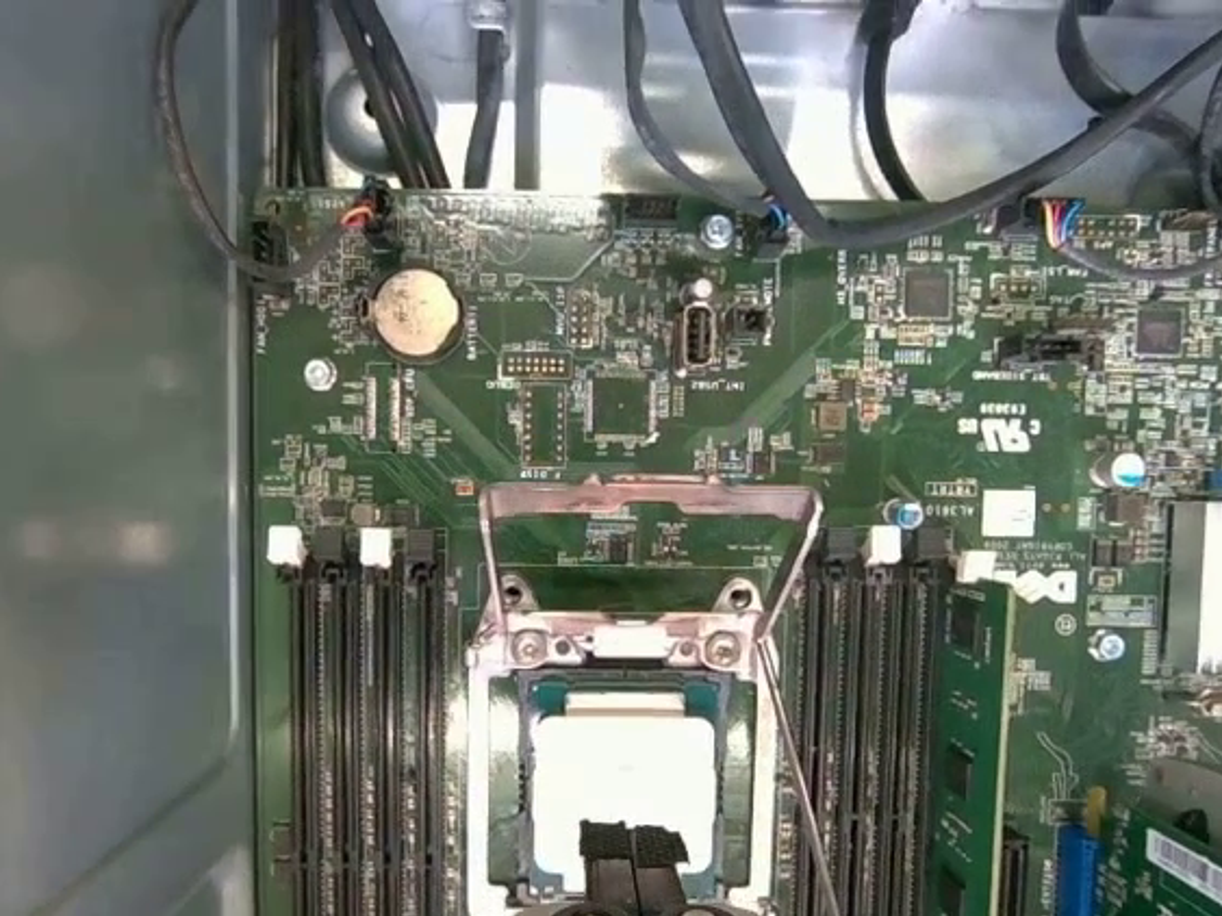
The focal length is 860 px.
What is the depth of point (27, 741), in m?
0.127
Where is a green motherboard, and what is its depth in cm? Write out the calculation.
Location: (1010, 424)
Opposite edges: (255, 590), (1214, 590)
Apparent size = 1214 - 255 = 959 px
Physical size ≈ 23.4 cm
Depth = focal length * physical size / apparent size = 860 * 23.4 / 959 = 21.0 cm
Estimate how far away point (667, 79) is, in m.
0.220
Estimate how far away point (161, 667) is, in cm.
17.1
